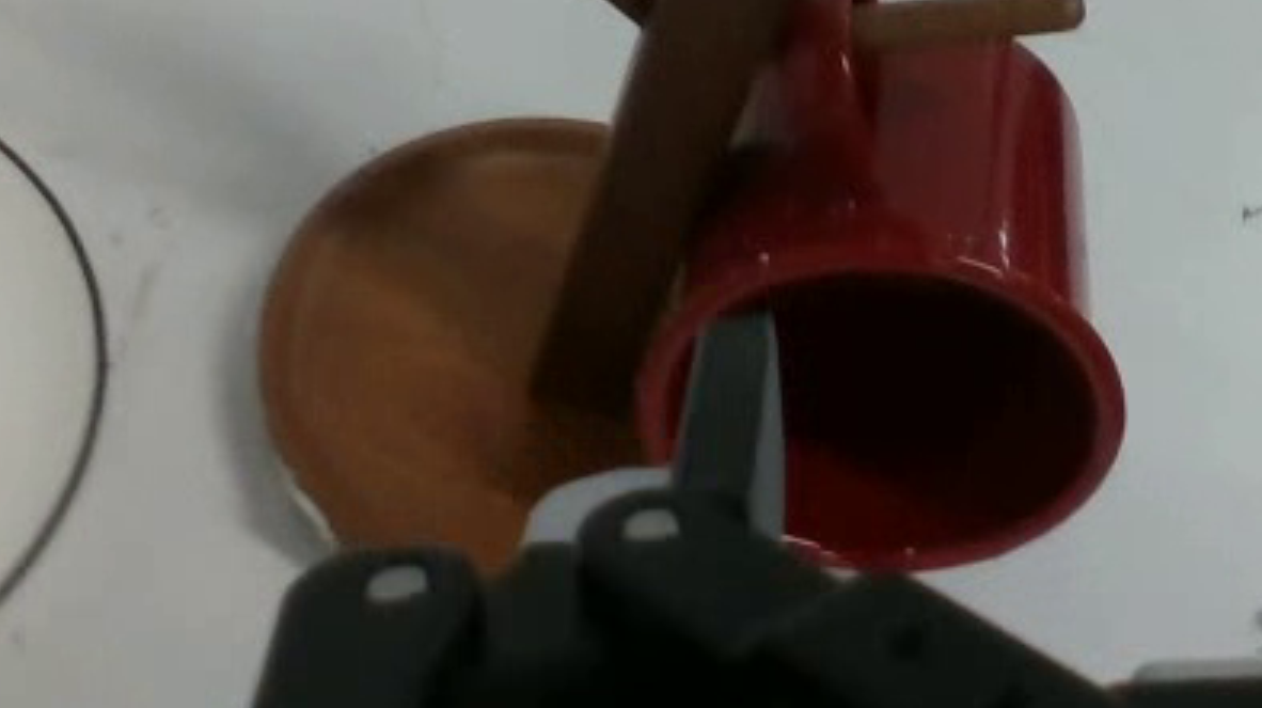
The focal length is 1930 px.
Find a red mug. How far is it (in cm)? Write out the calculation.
Pixel: (895, 213)
Edges: (717, 207), (1114, 368)
Apparent size = sqrt((1114 - 717)**2 + (368 - 207)**2) = 428 px
True size ~ 8.6 cm
Depth = focal length * true size / apparent size = 1930 * 8.6 / 428 = 38.8 cm
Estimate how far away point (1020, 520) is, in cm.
41.8
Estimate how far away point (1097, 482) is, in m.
0.406
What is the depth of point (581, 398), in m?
0.452
